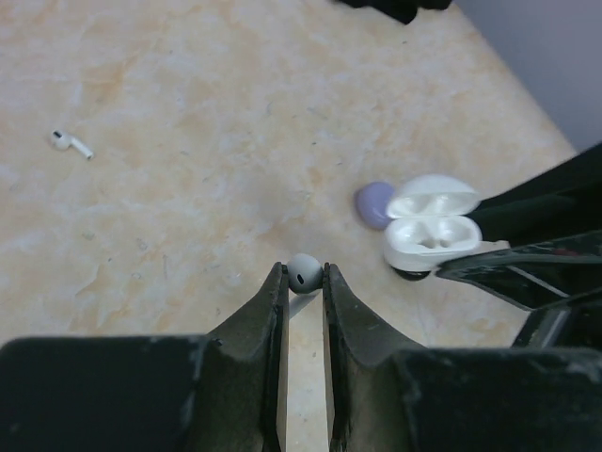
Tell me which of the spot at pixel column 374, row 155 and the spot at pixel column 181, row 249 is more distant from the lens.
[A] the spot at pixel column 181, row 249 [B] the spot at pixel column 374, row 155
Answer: B
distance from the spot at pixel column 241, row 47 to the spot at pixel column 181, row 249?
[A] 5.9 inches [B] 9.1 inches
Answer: B
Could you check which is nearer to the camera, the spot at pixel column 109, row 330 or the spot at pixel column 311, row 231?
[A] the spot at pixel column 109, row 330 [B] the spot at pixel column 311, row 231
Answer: A
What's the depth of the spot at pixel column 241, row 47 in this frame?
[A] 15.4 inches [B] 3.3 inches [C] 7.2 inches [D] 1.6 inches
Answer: A
